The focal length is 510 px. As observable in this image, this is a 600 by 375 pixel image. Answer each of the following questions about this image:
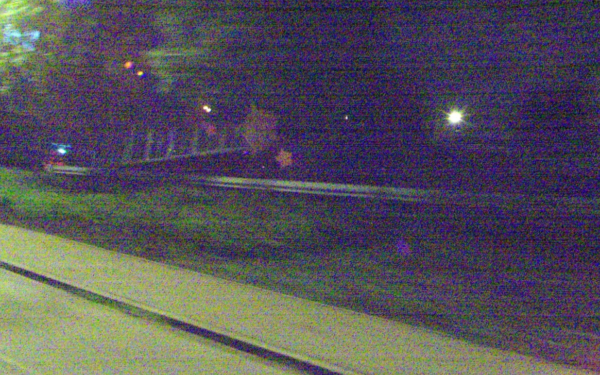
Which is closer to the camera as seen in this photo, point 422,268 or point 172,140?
point 422,268

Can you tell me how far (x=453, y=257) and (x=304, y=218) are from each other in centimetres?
345

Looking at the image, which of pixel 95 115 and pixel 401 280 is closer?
pixel 401 280

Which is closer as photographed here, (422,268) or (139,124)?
(422,268)

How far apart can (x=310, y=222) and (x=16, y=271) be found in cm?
542

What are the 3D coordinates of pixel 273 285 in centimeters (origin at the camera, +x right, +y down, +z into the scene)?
(-45, 161, 861)

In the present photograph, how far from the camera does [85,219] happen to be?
526 inches

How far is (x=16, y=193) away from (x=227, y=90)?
26.5 ft

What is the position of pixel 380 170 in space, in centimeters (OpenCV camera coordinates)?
(348, -70, 2170)

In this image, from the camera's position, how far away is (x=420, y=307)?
7300 millimetres

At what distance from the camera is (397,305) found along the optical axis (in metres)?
7.52

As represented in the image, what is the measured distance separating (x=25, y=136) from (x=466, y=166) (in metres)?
43.1

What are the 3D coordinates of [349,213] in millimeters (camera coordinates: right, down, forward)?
(1120, 569, 11436)

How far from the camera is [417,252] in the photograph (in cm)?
947

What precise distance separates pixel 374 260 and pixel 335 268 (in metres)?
0.77

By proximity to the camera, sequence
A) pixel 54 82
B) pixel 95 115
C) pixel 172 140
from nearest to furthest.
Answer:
pixel 54 82 → pixel 95 115 → pixel 172 140

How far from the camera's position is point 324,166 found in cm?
2323

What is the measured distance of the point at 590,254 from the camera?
8.15 m

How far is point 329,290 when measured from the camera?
821 cm

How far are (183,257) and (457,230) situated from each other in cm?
560

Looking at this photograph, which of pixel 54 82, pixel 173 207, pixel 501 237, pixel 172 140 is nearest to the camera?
pixel 501 237

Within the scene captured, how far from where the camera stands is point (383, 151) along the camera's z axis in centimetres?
2291

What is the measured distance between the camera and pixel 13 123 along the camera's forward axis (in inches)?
1661
